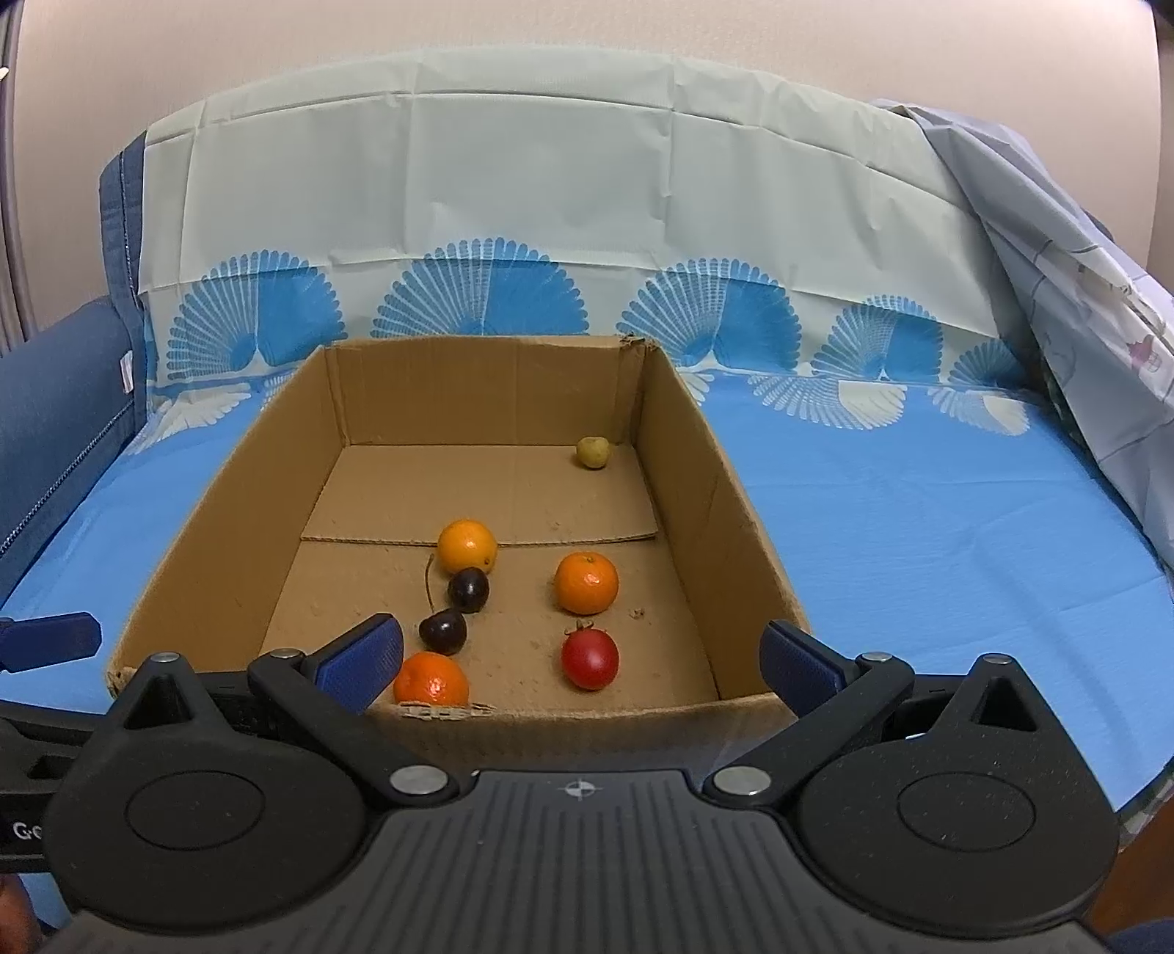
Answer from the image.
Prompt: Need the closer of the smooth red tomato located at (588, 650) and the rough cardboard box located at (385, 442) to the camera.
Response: The smooth red tomato

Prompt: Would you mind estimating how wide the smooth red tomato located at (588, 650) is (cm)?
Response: 3.0 centimeters

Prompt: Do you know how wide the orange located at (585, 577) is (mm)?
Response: 39 millimeters

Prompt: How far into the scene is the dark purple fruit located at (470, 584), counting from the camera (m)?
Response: 0.325 meters

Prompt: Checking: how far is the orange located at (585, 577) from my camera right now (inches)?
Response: 12.7 inches

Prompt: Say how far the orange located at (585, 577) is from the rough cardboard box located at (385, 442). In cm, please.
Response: 25.8 centimeters

